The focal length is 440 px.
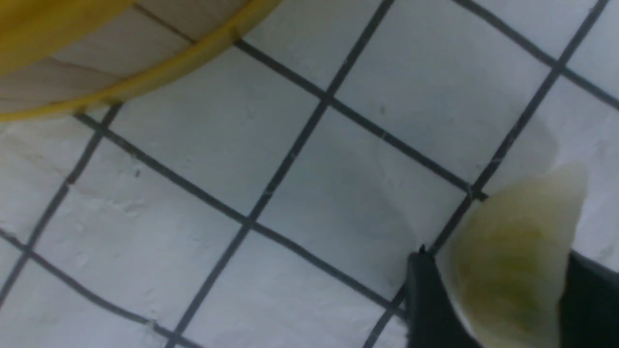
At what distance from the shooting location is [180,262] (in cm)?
13.2

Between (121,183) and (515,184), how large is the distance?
0.382ft

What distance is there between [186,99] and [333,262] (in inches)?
2.55

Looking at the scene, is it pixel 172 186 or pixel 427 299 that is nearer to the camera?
pixel 427 299

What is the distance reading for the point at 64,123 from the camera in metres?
0.129

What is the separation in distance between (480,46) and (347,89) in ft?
0.131

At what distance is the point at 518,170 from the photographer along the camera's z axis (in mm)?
129

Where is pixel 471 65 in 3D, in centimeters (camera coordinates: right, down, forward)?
(4.4, -3.4, 12.7)

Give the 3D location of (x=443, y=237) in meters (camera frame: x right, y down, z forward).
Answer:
(0.037, 0.017, 0.131)

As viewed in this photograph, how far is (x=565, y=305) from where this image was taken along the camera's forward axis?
9.9 centimetres

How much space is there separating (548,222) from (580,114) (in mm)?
34

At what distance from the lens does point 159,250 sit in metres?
0.132

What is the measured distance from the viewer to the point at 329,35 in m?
0.126

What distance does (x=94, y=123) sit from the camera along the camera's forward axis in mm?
129

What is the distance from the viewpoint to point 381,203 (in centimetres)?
13.0

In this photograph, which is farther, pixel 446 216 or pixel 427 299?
pixel 446 216

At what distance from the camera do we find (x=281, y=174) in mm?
130

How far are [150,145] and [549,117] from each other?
0.382ft

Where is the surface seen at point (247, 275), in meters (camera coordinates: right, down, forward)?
(-0.022, 0.028, 0.132)

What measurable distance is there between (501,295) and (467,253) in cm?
1.5
